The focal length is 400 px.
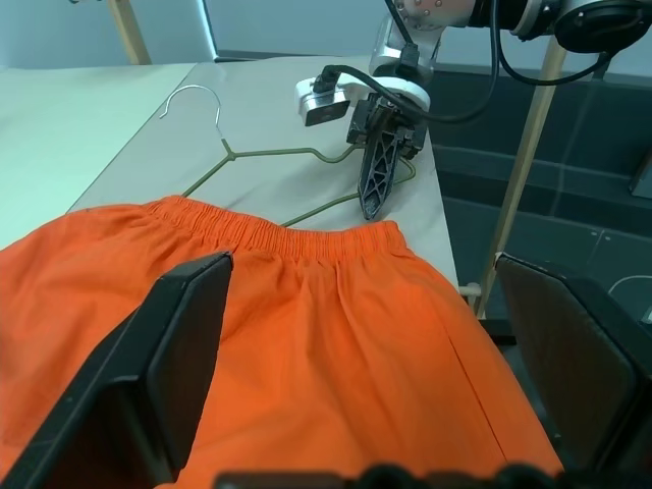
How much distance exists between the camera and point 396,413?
0.720 ft

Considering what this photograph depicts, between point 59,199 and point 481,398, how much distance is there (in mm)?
474

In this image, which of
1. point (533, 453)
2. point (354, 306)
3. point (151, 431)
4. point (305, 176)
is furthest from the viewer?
point (305, 176)

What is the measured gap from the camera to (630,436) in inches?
2.45

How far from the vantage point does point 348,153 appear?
1.504 feet

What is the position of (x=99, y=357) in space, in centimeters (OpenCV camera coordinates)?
(-3.6, 1.8, 6.4)

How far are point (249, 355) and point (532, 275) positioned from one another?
203 mm

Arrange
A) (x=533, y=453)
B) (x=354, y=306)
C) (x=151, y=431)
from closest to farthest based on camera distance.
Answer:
(x=151, y=431), (x=533, y=453), (x=354, y=306)

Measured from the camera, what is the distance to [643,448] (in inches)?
2.37

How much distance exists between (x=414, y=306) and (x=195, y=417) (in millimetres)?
206

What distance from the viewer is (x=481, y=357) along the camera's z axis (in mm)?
233

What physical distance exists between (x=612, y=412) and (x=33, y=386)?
12.25 inches

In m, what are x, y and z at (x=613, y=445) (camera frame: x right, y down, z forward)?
(0.047, 0.033, 0.065)

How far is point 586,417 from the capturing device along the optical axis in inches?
2.77

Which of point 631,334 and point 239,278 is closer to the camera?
point 631,334

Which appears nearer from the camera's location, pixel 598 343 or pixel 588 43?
pixel 598 343

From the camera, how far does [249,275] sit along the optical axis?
299 millimetres

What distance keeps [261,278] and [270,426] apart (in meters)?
0.11

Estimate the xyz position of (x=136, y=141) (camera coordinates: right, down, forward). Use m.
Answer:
(-0.252, -0.138, 0.540)

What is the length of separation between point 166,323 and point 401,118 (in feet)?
1.08

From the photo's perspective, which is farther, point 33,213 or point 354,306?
point 33,213

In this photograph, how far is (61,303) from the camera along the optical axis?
1.001ft

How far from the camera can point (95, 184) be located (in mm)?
470
